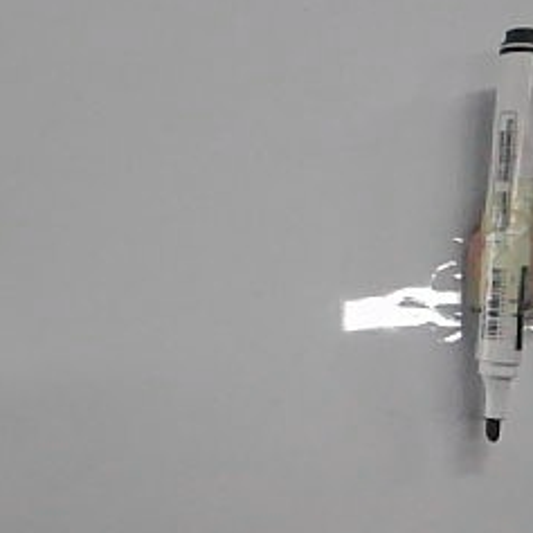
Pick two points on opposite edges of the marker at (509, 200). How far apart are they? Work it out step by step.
Physical span ≈ 13.7 cm
Opposite edges: (492, 439), (522, 27)
Apparent span = √((522 - 492)² + (439 - 27)²) = 413 px
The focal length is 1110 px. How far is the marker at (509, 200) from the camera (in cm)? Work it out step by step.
Depth = focal length · physical span / apparent span = 1110 · 13.7 / 413 = 36.8 cm
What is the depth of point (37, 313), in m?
0.390
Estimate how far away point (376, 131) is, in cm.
39.2
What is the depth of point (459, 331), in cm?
38.5
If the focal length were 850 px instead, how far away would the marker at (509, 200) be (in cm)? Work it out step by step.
Depth = focal length · physical span / apparent span = 850 · 13.7 / 413 = 28.2 cm
